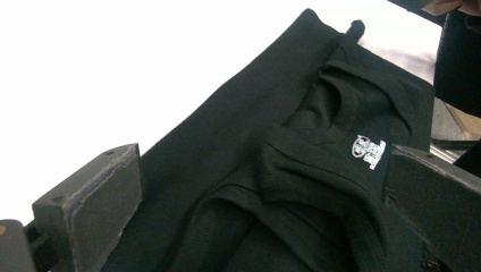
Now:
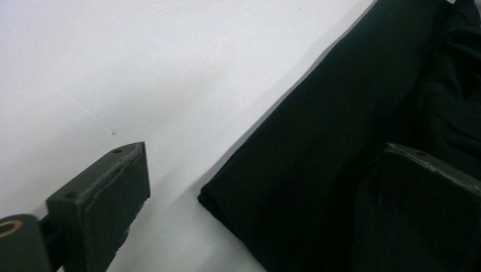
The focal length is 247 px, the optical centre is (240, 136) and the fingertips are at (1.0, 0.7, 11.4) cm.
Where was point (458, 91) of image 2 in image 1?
[324, 117]
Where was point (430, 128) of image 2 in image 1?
[262, 155]
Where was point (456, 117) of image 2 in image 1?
[286, 144]
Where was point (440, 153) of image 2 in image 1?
[266, 176]
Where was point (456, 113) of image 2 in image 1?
[287, 141]
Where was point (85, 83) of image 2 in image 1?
out of view
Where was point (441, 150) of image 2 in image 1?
[267, 173]
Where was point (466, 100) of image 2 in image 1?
[332, 123]
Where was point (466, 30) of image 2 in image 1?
[333, 65]
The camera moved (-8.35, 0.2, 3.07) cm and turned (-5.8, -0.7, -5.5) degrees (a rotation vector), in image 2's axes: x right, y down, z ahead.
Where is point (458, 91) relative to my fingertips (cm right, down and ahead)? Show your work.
Match in image 1: (324, 117)
Lens distortion: small
Corrected for the turn = (324, 117) rotated by (5.8, 0.7, 5.5) degrees = (331, 100)
Shift in x = 331 − 458 = -127 px
Pixels from centre = 331 − 240 = 91 px
Depth = (focal length × move right − pixels from centre × move ahead) / shift = (247 × (-8.35) − 91 × 3.07) / (-127) = (-2062.45 − 279.37) / (-127) = -2341.82 / (-127) = 18.4 cm
Right of the camera ≈ 16.4 cm
Down from the camera ≈ -3.4 cm
Offset = (right, down, depth) − fingertips = (16.4, -3.4, 18.4) − (1.0, 0.7, 11.4) = (15.4, -4.1, 7.0) cm
Between the fingers? no
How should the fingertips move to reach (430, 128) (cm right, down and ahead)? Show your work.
Match in image 1: (262, 155)
Lens distortion: small
Corrected for the turn = (262, 155) rotated by (5.8, 0.7, 5.5) degrees = (264, 132)
Shift in x = 264 − 430 = -166 px
Pixels from centre = 264 − 240 = 24 px
Depth = (focal length × move right − pixels from centre × move ahead) / shift = (247 × (-8.35) − 24 × 3.07) / (-166) = (-2062.45 − 73.68) / (-166) = -2136.13 / (-166) = 12.9 cm
Right of the camera ≈ 10.1 cm
Down from the camera ≈ -0.4 cm
Offset = (right, down, depth) − fingertips = (10.1, -0.4, 12.9) − (1.0, 0.7, 11.4) = (9.1, -1.1, 1.5) cm
Between the fingers? no
